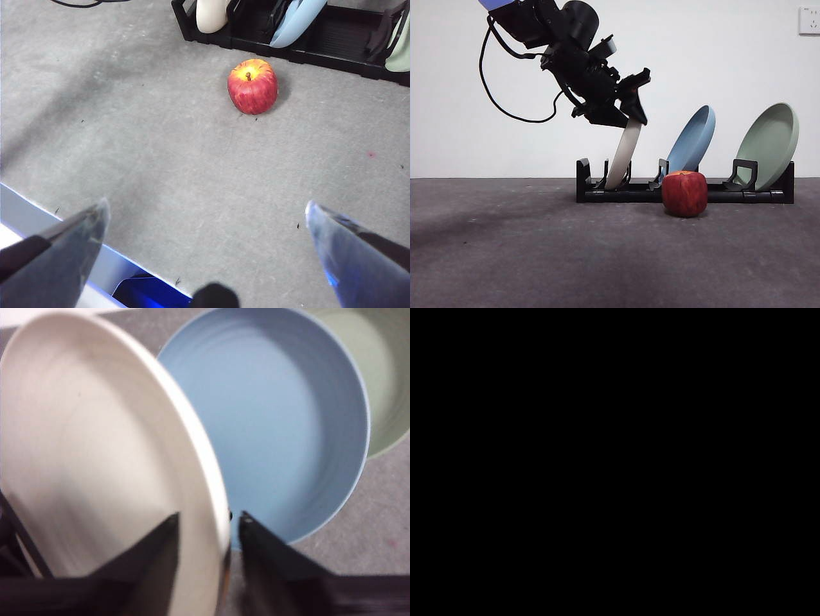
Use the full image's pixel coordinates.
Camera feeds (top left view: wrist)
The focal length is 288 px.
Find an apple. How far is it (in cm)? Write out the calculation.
Position in the image: (253, 86)
Opposite edges: (241, 62), (265, 111)
Span in pixels = √((265 - 241)² + (111 - 62)²) = 55 px
True span ≈ 7.6 cm
Distance = focal length × true span / span in pixels = 288 × 7.6 / 55 = 39.8 cm
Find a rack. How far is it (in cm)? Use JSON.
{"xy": [333, 38], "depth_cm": 45.8}
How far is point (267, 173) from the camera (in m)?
0.392
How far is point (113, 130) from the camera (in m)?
0.479
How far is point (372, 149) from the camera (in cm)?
37.6
